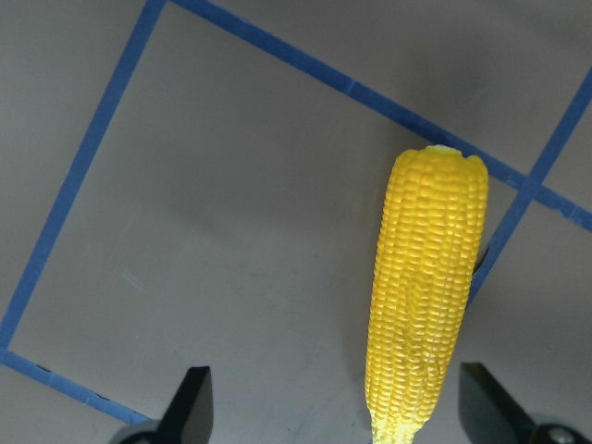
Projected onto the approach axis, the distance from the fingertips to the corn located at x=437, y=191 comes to 5.6 centimetres.
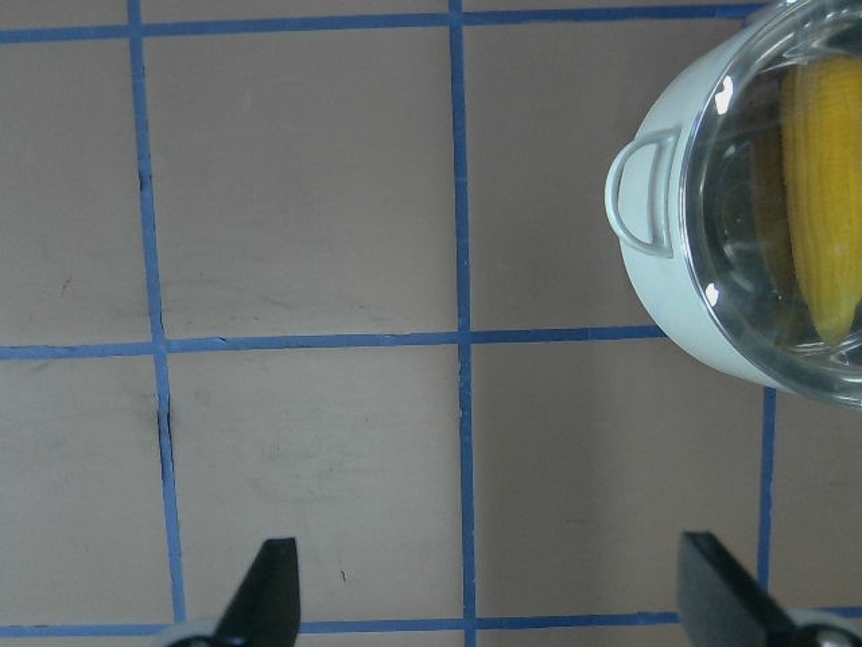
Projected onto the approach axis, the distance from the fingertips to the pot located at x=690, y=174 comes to 20.2 centimetres.
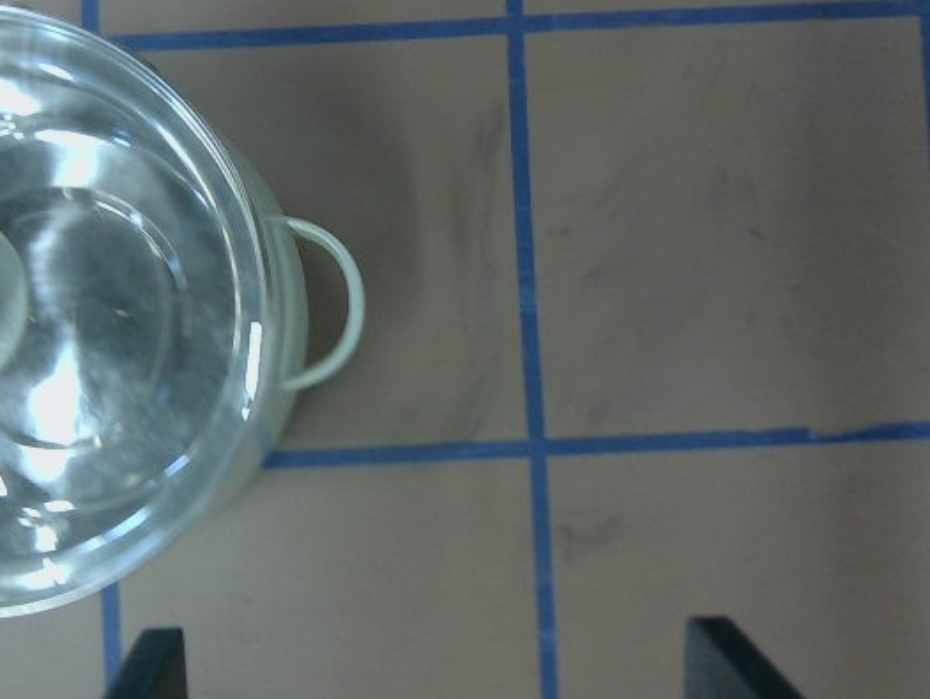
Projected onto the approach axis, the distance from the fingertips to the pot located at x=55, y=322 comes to 23.3 centimetres.
